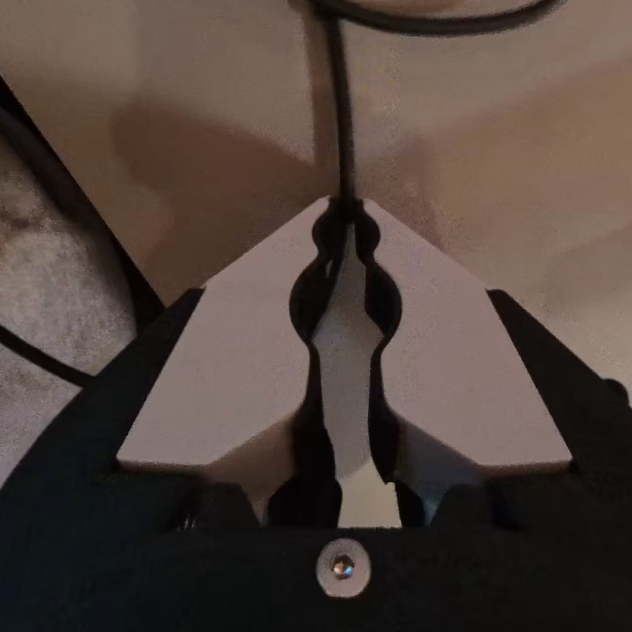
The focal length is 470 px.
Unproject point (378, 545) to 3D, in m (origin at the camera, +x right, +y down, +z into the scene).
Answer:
(0.007, 0.025, 0.056)

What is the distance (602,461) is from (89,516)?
0.07 meters

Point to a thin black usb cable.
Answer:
(343, 107)

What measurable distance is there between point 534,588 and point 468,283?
0.186 feet

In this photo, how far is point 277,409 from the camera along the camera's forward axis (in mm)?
75

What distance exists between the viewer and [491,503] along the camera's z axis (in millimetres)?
65

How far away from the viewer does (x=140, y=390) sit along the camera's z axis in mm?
80

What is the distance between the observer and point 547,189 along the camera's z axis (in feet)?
0.48

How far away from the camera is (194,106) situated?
0.14 m

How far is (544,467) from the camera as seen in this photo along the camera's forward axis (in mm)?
66

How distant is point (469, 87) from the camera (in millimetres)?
139

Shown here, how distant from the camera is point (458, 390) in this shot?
0.08 meters

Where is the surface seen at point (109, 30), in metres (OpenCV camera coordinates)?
(-0.063, -0.088, 0.137)
